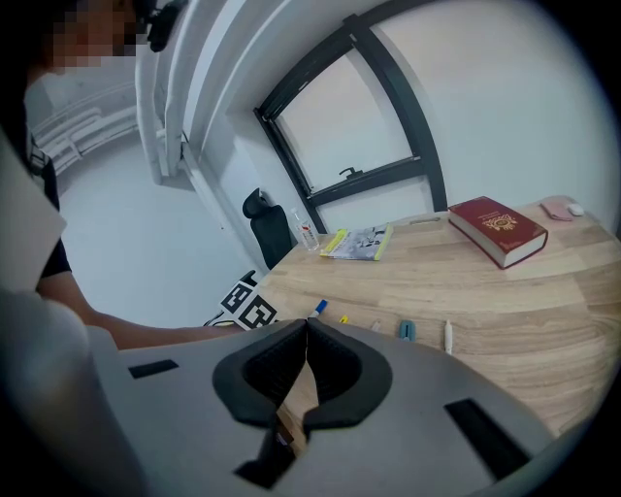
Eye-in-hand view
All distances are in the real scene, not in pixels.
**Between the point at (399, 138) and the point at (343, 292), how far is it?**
about 34.1 inches

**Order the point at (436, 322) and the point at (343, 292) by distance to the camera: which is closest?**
the point at (436, 322)

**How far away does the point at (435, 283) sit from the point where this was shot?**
about 10.5 inches

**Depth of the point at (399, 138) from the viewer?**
about 24.6 inches

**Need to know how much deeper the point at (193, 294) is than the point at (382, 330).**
about 38.3 inches

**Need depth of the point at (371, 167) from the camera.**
about 32.5 inches

